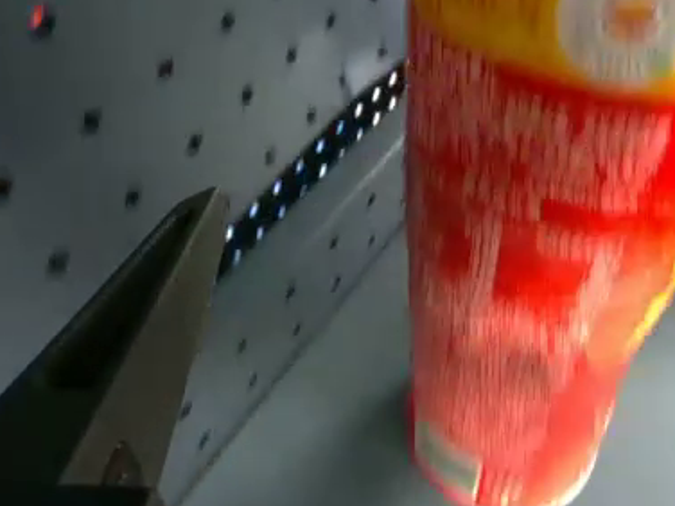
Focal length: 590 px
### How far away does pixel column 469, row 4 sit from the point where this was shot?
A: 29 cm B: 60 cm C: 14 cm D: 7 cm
D

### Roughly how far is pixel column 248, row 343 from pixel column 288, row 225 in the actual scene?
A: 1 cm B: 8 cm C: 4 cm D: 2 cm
C

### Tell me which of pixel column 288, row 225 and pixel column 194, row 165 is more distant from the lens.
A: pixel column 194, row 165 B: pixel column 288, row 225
B

